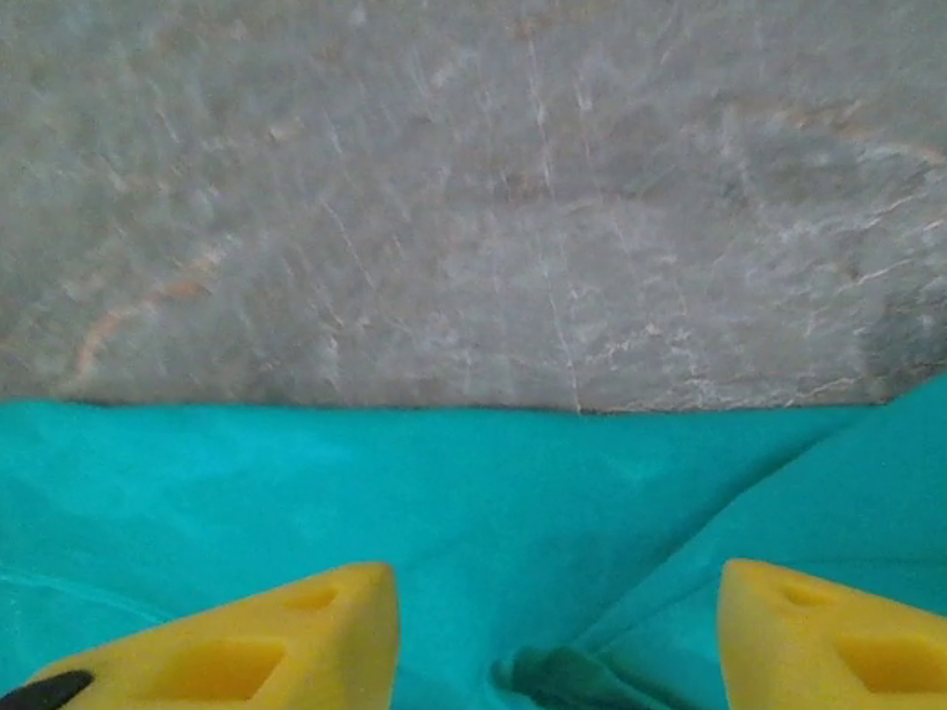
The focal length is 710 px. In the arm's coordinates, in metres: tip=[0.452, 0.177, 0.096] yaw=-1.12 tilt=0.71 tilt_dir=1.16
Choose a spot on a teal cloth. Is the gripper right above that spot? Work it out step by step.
Teal cloth: pixel (556, 546)
Going straight down, the gripper lands at: (709, 507)
Gap right in the picture: about -0.037 m
Gap up in the picture: about -0.012 m
Picture right, in the arm's axes = (cos(yaw), sin(yaw)) = (cos(-1.12), sin(-1.12)) = (0.436, -0.900)
Picture up, in the arm's axes = (-sin(yaw), cos(yaw)) = (0.900, 0.436)
Move = gap right * picture right + gap up * picture up = -0.037 * (0.436, -0.900) + (-0.012) * (0.900, 0.436) = (-0.027, 0.028) m
Target = tip + move = (0.452, 0.177) + (-0.027, 0.028) = (0.425, 0.205) m
Length of the move = sqrt((-0.027)^2 + 0.028^2) = 0.039 m
Lined up (within 0.02 m)? 0.039 >= 0.02, so no
